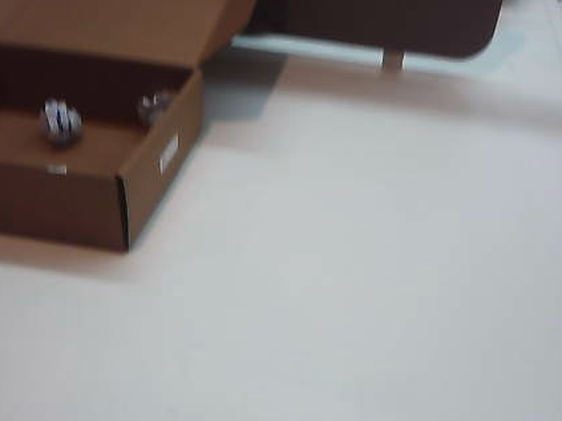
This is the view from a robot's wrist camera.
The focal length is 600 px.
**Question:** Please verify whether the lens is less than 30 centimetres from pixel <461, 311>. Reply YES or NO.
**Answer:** NO

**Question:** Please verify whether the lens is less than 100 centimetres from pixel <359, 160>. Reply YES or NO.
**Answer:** YES

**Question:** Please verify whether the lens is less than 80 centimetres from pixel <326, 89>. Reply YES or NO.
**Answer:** YES

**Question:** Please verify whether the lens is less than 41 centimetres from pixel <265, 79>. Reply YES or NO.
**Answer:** NO

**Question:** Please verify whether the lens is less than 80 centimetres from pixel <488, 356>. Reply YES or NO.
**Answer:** YES

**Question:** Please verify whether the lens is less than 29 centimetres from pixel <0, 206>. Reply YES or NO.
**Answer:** NO

